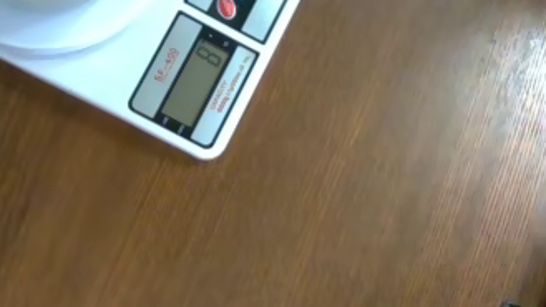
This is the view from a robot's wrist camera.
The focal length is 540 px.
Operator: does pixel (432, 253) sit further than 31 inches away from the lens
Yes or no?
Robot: no
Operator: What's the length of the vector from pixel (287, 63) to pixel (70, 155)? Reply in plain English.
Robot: Measured point to point, pixel (287, 63) and pixel (70, 155) are 5.8 inches apart.
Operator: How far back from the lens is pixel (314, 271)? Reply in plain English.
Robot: From where the picture was taken, pixel (314, 271) is about 13.0 inches away.
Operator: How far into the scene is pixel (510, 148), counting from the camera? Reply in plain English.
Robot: In camera coordinates, pixel (510, 148) has a depth of 13.9 inches.
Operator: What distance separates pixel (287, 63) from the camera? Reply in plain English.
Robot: The depth at pixel (287, 63) is 13.7 inches.
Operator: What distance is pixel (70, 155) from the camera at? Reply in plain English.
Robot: Pixel (70, 155) sits 12.8 inches from the camera.
